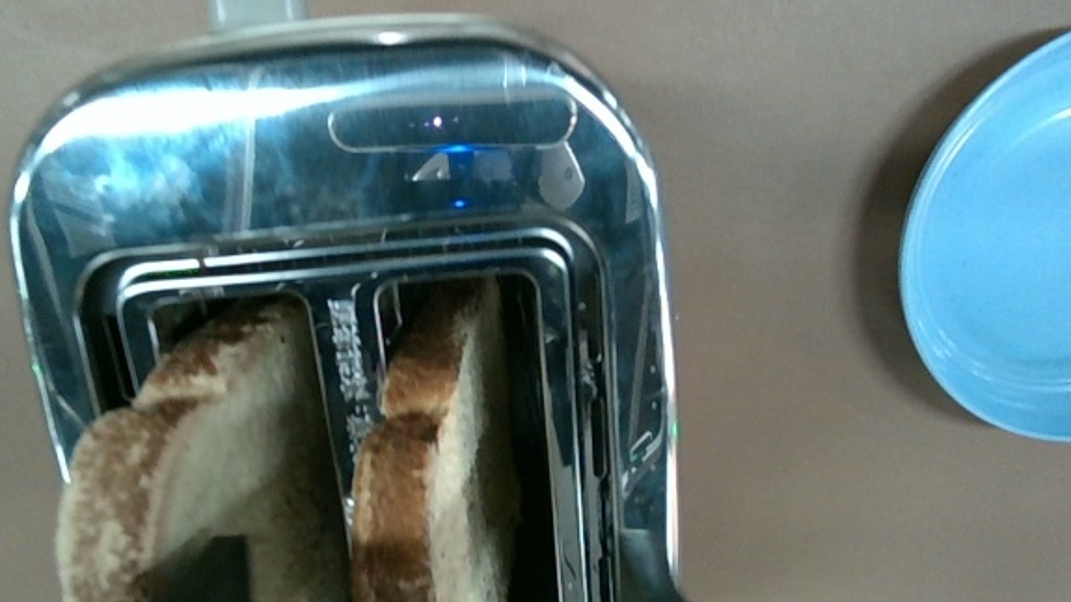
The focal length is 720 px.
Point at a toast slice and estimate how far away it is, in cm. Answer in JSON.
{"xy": [434, 491], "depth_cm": 14.3}
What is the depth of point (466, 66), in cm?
14.9
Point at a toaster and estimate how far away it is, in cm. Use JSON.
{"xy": [339, 164], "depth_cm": 15.5}
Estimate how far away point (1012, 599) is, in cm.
40.0
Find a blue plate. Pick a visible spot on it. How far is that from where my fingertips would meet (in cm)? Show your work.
Where the fingertips would meet: at (435, 556), depth ≈ 16.4 cm
Blue plate: at (986, 246), depth ≈ 33.8 cm
Ahead = object depth - fingertip depth = 33.8 - 16.4 = 17.4 cm
Right of the fingertips ≈ 24.9 cm
Down from the fingertips ≈ -8.0 cm
Total distance = sqrt(ahead^2 + right^2 + down^2) = sqrt(17.4^2 + 24.9^2 + (-8.0)^2) = 31.4 cm
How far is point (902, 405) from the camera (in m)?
0.37
